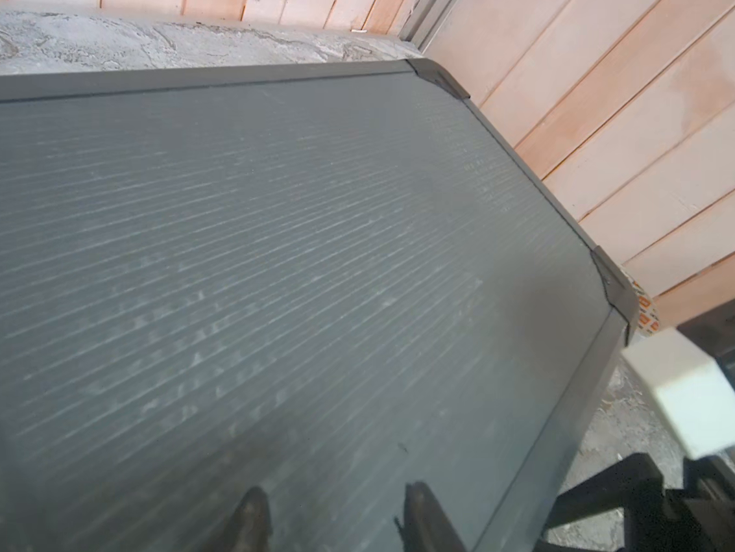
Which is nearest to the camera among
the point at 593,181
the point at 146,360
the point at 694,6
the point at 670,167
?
the point at 146,360

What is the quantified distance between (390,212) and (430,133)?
0.086 meters

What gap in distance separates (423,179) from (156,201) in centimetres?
13.7

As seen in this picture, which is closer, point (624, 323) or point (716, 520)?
point (716, 520)

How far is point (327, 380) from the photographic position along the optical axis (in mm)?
135

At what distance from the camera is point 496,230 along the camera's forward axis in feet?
0.788

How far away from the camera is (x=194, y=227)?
0.138 m

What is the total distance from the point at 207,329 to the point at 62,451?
0.140 ft

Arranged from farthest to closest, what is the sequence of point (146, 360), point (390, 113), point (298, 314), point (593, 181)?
point (593, 181) > point (390, 113) > point (298, 314) > point (146, 360)

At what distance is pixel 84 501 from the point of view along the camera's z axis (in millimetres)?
90

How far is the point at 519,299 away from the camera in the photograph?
8.50 inches

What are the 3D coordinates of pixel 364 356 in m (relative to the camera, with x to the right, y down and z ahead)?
(-0.002, 0.025, 0.147)

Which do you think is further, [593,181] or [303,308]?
[593,181]

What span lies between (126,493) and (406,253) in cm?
12.9

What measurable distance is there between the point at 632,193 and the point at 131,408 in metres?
0.576

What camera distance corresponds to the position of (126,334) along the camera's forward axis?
4.35 inches

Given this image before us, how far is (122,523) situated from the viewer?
0.091 m

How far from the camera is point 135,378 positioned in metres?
0.106

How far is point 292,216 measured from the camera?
0.164m

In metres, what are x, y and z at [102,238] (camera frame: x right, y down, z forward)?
(-0.076, -0.010, 0.120)

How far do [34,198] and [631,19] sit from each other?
576mm

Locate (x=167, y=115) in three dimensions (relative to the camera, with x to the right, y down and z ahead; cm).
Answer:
(-7.6, -5.7, 15.8)

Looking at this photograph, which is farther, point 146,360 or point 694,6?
point 694,6
